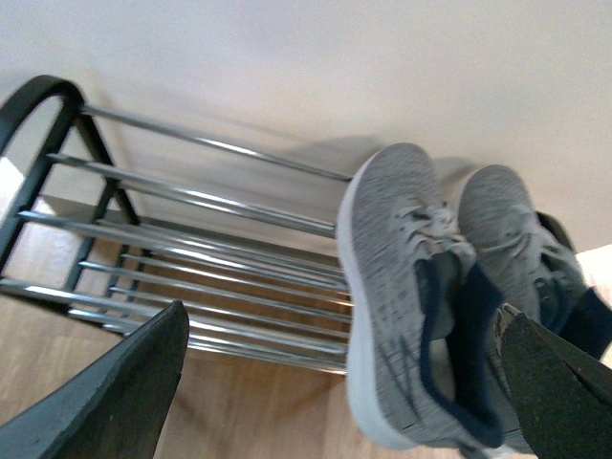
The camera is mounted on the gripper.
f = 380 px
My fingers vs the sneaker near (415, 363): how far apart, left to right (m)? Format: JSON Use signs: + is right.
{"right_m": 0.06}
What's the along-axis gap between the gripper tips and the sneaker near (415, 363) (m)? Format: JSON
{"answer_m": 0.10}
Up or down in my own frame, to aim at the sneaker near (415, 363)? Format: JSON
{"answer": "down"}
